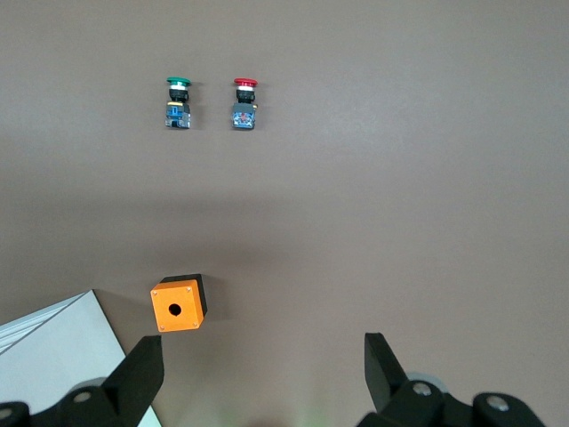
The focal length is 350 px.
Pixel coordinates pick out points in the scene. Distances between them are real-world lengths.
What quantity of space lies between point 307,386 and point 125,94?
0.639m

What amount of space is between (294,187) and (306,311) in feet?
0.778

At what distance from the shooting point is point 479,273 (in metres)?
0.630

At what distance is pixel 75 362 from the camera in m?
0.542

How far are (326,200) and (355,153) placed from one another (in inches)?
3.74

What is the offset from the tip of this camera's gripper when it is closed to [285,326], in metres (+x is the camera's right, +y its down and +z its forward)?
(0.009, 0.155, 0.494)

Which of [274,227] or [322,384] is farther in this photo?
[322,384]

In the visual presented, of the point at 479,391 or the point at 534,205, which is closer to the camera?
the point at 534,205

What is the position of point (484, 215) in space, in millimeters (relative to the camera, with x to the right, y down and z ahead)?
(354, 1, 609)

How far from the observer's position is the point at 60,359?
51.5 centimetres

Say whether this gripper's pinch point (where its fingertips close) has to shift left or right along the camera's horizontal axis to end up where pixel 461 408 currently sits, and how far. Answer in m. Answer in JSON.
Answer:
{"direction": "right", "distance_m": 0.064}

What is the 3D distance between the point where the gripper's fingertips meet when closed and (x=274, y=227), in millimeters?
459

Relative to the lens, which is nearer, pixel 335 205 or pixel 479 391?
pixel 335 205

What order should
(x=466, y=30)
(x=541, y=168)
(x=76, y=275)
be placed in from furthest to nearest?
(x=76, y=275) → (x=541, y=168) → (x=466, y=30)

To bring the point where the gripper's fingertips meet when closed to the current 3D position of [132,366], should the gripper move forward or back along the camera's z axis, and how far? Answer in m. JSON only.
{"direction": "back", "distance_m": 0.041}

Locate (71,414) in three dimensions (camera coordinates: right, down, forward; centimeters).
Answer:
(-6.1, 5.6, 9.6)

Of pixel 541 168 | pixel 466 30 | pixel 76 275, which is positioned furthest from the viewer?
pixel 76 275

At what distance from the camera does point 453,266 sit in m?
0.628

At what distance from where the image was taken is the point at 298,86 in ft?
1.886

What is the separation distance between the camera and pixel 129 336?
0.667m

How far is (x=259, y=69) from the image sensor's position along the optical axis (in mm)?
571

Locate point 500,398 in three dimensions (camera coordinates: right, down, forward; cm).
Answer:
(6.0, 5.2, 9.6)

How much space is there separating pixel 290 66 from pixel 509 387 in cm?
73.7

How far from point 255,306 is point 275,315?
0.135 feet

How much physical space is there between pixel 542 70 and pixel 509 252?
0.312 metres

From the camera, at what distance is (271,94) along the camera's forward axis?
1.898ft

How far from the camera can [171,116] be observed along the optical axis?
0.551m
